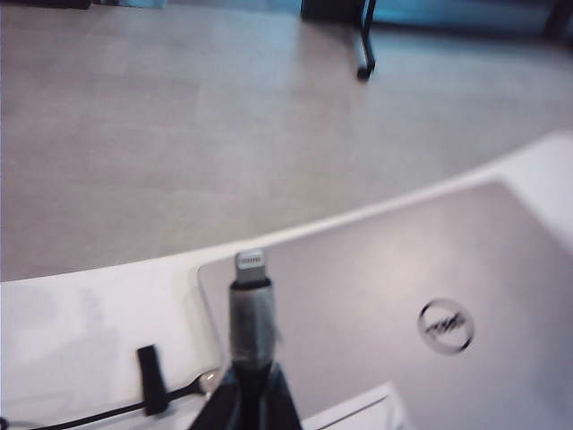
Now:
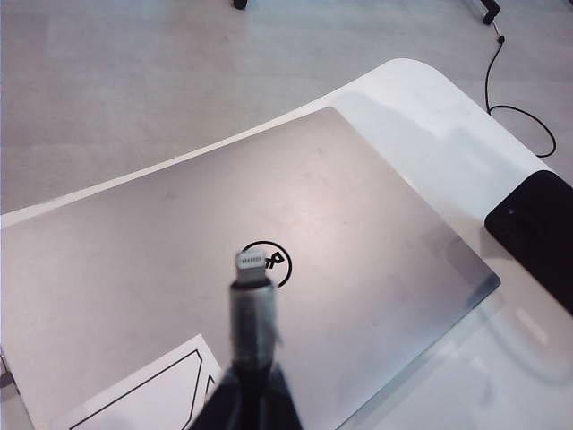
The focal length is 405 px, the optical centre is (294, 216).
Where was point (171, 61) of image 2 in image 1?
[298, 125]
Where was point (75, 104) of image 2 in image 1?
[214, 158]
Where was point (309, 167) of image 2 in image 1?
[484, 231]
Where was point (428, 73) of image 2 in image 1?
out of view
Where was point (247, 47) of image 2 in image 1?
[367, 115]
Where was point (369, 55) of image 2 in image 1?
[490, 126]
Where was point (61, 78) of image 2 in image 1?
[205, 135]
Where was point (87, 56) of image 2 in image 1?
[228, 118]
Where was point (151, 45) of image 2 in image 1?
[282, 110]
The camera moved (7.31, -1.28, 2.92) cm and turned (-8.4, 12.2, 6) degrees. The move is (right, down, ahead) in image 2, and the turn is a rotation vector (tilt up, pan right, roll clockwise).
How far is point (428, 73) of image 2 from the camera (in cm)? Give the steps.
Same point in image 1: out of view, so can't triangulate
Estimated depth ~ 51.3 cm
